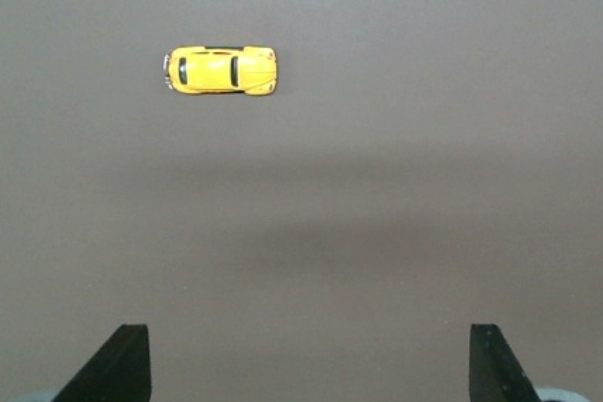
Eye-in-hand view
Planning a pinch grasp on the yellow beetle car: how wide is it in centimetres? around 4.4 cm
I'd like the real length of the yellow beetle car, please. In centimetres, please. around 11.1 cm
